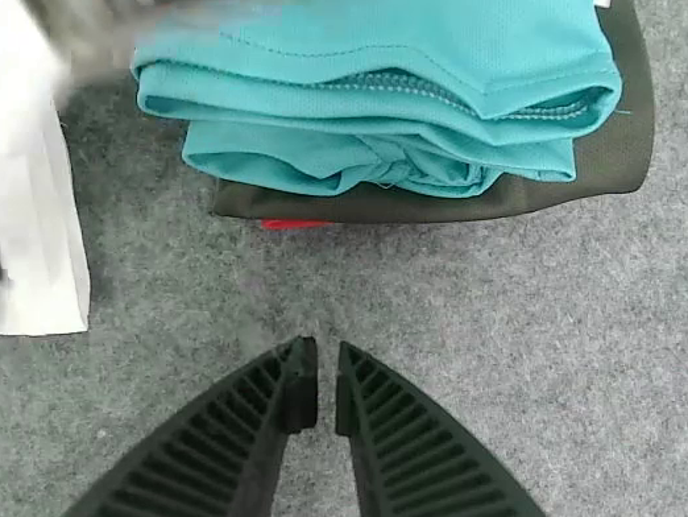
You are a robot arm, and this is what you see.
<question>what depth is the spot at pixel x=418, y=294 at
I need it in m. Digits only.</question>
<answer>0.238</answer>
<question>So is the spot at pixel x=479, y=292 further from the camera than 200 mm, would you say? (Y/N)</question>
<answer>Y</answer>
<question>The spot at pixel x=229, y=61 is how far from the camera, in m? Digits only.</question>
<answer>0.174</answer>
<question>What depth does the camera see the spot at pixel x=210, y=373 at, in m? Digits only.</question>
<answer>0.220</answer>
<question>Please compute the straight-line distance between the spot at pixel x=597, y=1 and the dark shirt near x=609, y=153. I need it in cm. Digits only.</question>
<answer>5.1</answer>
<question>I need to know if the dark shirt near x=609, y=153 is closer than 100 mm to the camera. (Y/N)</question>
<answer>N</answer>
